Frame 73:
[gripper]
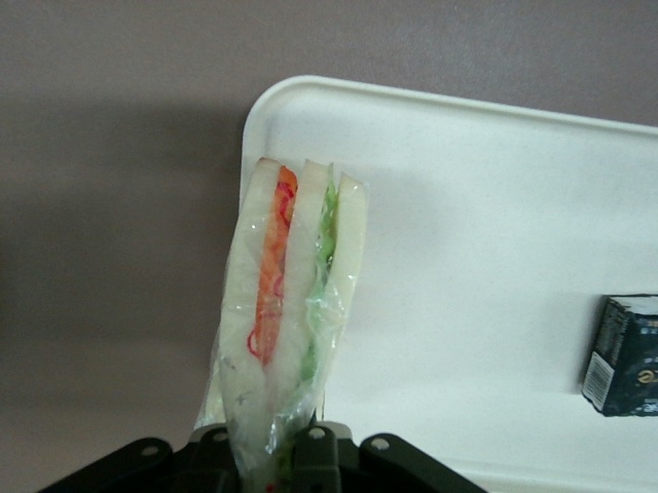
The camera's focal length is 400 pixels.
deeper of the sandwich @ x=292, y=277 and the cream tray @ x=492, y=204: cream tray
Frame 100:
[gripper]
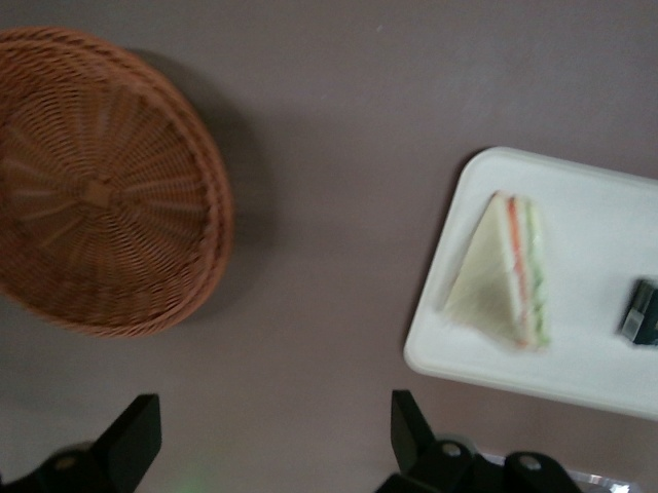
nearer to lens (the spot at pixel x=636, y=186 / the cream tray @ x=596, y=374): spot at pixel x=636, y=186
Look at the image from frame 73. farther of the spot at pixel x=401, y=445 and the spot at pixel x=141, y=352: spot at pixel x=141, y=352
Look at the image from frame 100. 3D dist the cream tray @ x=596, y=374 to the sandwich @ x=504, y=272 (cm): 19
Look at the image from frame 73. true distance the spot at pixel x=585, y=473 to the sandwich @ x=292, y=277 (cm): 31
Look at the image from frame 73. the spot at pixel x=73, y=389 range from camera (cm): 28
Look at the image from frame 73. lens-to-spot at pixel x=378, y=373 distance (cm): 27
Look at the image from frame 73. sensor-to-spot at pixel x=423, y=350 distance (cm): 27
